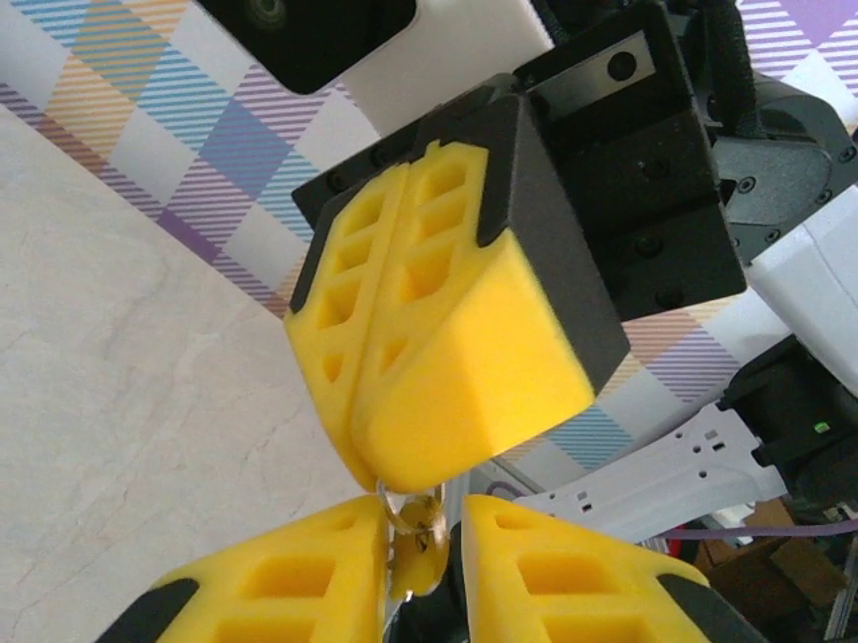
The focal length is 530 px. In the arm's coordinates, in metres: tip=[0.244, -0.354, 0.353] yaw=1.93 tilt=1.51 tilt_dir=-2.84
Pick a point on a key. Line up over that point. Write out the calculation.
Key: pixel (418, 533)
Where the gripper would land: (425, 522)
Error right in the image ≈ -0.006 m
Error up in the image ≈ -0.008 m
Image right, in the arm's axes = (cos(yaw), sin(yaw)) = (cos(1.93), sin(1.93)) = (-0.352, 0.936)
Image up, in the arm's axes = (-sin(yaw), cos(yaw)) = (-0.936, -0.352)
Move = error right * image right + error up * image up = -0.006 * (-0.352, 0.936) + (-0.008) * (-0.936, -0.352) = (0.010, -0.003) m
Goal = tip + move = (0.244, -0.354) + (0.010, -0.003) = (0.254, -0.357) m
Distance to move = sqrt(0.010^2 + (-0.003)^2) = 0.010 m
Lined up already (within 0.02 m)? 0.010 < 0.02, so yes
